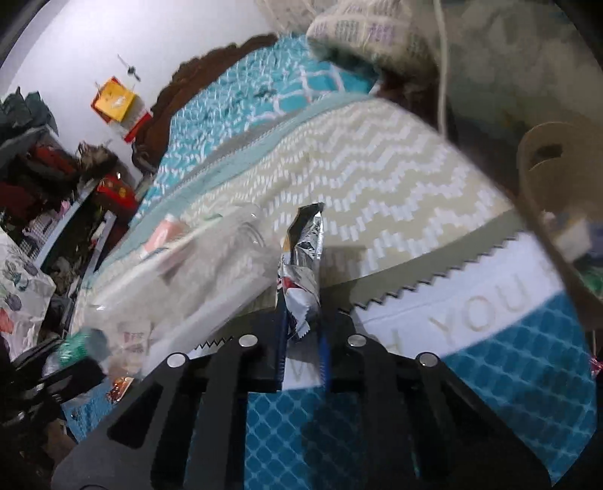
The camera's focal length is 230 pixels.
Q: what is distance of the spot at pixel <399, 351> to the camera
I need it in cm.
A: 10.1 cm
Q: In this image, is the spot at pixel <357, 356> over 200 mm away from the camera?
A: no
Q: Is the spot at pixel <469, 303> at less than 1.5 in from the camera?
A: no
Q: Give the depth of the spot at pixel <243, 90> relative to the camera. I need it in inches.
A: 44.7 in
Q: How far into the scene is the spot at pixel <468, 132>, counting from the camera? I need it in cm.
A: 29.1 cm
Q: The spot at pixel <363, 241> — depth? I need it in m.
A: 0.157 m
